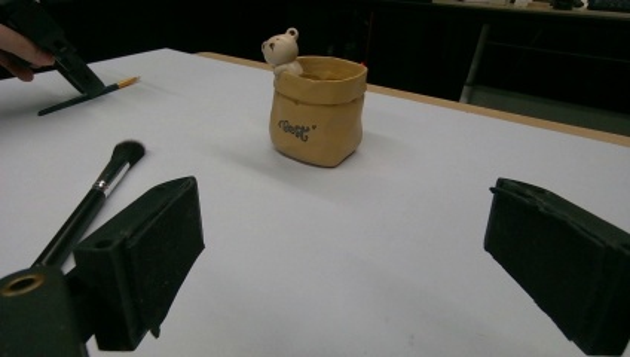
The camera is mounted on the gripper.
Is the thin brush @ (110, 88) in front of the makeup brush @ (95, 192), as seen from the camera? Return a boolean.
false
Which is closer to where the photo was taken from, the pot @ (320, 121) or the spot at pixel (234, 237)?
The nearer one is the spot at pixel (234, 237).
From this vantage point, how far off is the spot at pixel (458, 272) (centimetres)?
About 19.0 cm.
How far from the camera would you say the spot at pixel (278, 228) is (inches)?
It's 8.6 in away.
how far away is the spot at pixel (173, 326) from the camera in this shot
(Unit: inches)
Approximately 6.2 in.
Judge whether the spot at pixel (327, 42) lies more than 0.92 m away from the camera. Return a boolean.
true
